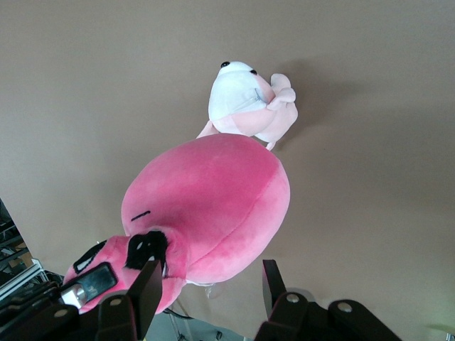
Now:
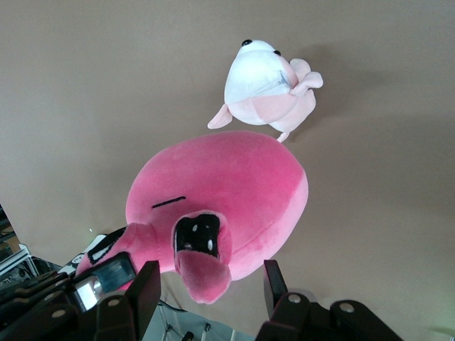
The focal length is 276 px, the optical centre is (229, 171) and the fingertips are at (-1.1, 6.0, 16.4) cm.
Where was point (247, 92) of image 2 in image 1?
[227, 110]
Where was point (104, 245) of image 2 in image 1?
[87, 256]
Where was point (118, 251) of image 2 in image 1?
[99, 261]
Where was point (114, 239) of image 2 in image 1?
[96, 250]
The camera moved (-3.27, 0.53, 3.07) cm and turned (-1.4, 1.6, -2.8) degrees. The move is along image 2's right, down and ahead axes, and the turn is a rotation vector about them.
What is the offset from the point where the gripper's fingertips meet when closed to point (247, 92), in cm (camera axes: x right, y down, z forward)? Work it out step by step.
In image 1: (227, 110)
Lens distortion: small
Corrected for the turn = (227, 110) rotated by (1.4, -1.6, 2.8) degrees = (222, 103)
Disparity in x = 222 - 247 = -25 px
Pixels from centre = 222 - 229 = -7 px
Depth = (focal length * move right - pixels from centre * move ahead) / disparity = (276 * (-3.27) - (-7) * 3.07) / (-25) = (-902.52 - (-21.49)) / (-25) = -881.03 / (-25) = 35.2 cm
Right of the camera = (x - centre x) * depth / focal length = (247 - 229) * 35.2 / 276 = 2.3 cm
Down from the camera = (y - centre y) * depth / focal length = (92 - 171) * 35.2 / 276 = -10.1 cm
Offset = (right, down, depth) - fingertips = (2.3, -10.1, 35.2) - (-1.1, 6.0, 16.4) = (3.4, -16.1, 18.8) cm
Would the fingertips close on that exact spot? no
